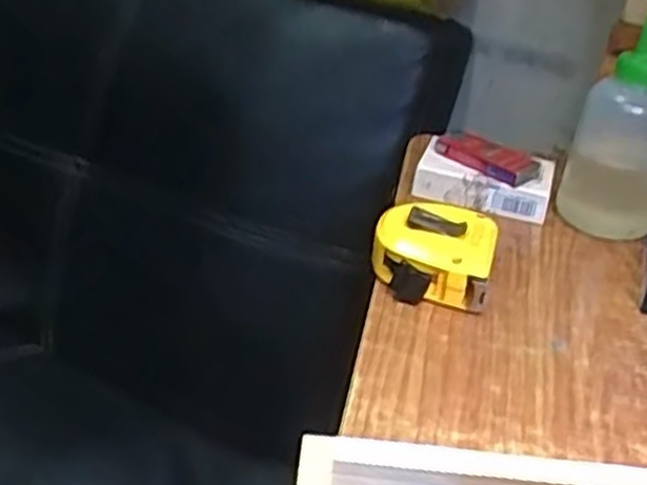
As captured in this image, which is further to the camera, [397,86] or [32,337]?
[32,337]

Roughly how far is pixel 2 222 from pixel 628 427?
0.846 metres

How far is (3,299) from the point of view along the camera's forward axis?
3.349ft

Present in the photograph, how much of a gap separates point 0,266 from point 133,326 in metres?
0.178

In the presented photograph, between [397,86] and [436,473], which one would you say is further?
[397,86]

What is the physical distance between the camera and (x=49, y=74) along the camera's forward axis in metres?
1.012

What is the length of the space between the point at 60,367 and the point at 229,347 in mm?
194

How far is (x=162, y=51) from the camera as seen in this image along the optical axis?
2.951 feet

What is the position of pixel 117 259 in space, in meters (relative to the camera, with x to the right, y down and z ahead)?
(-0.237, 0.019, 0.980)

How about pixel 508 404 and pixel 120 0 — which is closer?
pixel 508 404

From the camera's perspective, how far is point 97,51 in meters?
0.960

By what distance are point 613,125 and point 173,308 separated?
1.931 feet

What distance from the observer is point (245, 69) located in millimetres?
870

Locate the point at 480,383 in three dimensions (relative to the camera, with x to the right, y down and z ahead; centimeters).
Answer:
(7.5, 6.7, 40.0)

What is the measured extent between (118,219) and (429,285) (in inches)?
22.91

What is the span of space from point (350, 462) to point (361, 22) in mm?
584

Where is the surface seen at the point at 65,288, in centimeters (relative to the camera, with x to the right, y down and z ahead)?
(-30.3, 5.4, 100.6)

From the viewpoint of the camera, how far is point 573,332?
0.445 meters

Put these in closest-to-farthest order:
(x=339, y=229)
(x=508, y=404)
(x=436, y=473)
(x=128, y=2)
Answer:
(x=436, y=473), (x=508, y=404), (x=339, y=229), (x=128, y=2)

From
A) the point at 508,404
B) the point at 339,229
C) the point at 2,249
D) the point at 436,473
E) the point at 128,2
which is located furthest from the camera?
the point at 2,249

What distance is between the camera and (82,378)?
96.3cm

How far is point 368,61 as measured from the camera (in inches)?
32.98

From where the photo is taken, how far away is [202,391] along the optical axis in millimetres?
1005
